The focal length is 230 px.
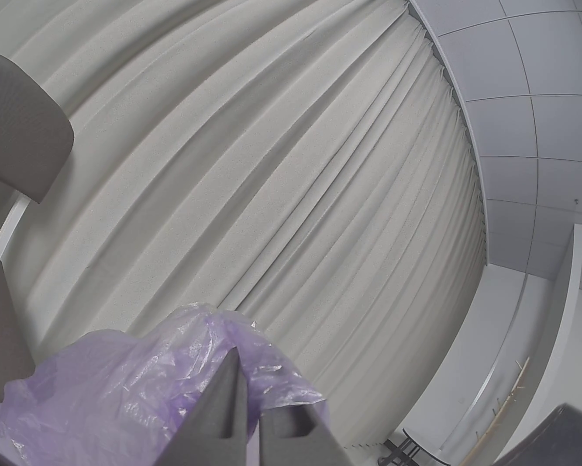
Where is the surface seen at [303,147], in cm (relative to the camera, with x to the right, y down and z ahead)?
(5.3, -31.6, 81.7)

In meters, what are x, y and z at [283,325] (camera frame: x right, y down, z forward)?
(-0.021, 0.361, 0.858)

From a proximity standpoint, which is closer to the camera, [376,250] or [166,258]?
[166,258]

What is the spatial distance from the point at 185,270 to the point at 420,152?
4.513ft

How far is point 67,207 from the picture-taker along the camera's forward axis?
0.43 meters

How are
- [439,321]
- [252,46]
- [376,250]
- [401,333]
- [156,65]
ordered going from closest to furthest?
1. [156,65]
2. [252,46]
3. [376,250]
4. [401,333]
5. [439,321]

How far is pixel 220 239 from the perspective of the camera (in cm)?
70.0

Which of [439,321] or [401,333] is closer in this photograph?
[401,333]

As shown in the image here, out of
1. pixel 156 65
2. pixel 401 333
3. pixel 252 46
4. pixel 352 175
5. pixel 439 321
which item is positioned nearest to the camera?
pixel 156 65

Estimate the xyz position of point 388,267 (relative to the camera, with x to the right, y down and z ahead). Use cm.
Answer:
(50.9, 17.6, 115.5)

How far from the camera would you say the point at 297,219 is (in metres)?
0.77

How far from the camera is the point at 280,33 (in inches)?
27.24

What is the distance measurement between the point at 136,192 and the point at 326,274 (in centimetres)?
75.1

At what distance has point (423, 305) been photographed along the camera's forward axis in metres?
1.52

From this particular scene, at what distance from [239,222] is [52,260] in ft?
2.02

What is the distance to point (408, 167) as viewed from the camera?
3.842ft

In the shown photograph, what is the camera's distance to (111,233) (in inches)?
17.98

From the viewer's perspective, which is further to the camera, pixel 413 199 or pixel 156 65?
pixel 413 199

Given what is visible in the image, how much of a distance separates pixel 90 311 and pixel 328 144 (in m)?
1.01

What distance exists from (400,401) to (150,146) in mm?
2661

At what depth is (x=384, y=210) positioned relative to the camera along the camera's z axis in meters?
1.09

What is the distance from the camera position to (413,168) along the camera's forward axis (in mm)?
1199

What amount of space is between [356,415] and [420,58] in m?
2.48
